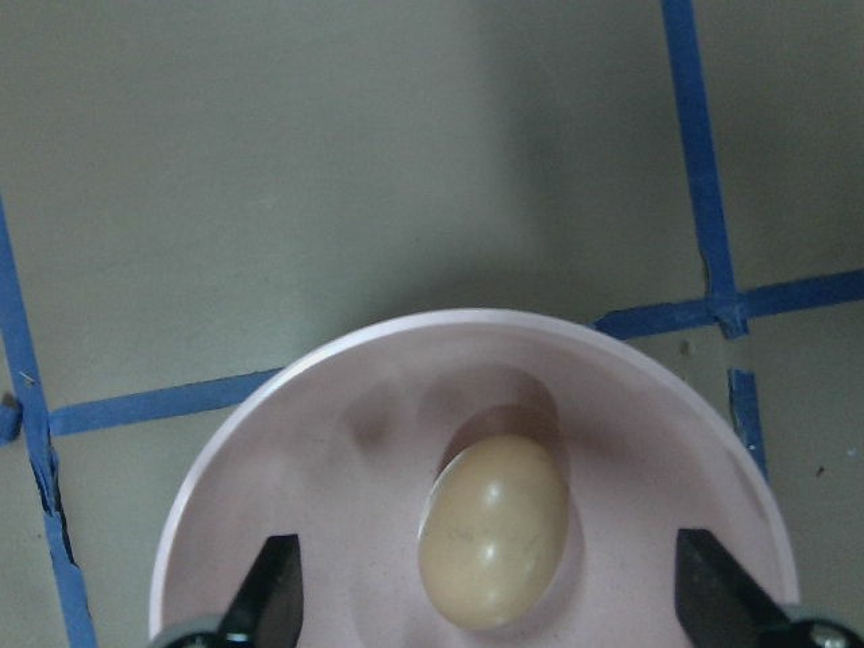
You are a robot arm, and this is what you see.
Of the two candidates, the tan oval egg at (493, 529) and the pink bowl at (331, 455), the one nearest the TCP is the tan oval egg.
